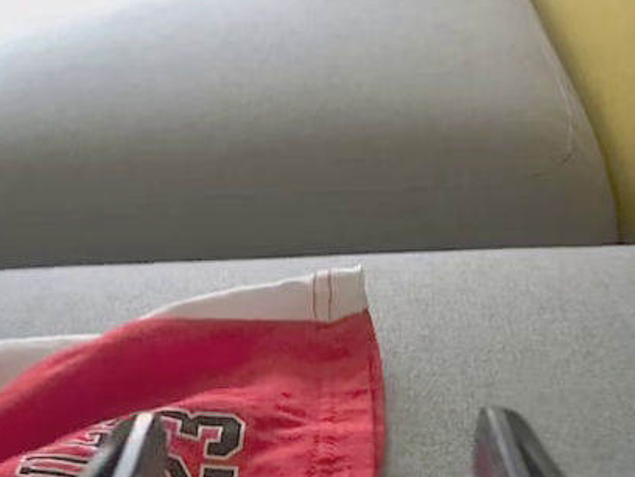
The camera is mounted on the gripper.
Measured from the camera, point (484, 198) sits behind point (326, 423) by 26.2 centimeters.
In this image, the depth of point (332, 410) is roughly 23.5 centimeters.
distance from point (229, 55) to point (484, 198) is roughly 24.0 centimeters
Along the camera's viewing axis, point (229, 55) is 61.0 centimeters out.
Measured from the camera, the farther of point (371, 137) and point (8, 58) is point (8, 58).
The distance between the lens and point (604, 158) is 52.7 centimeters.
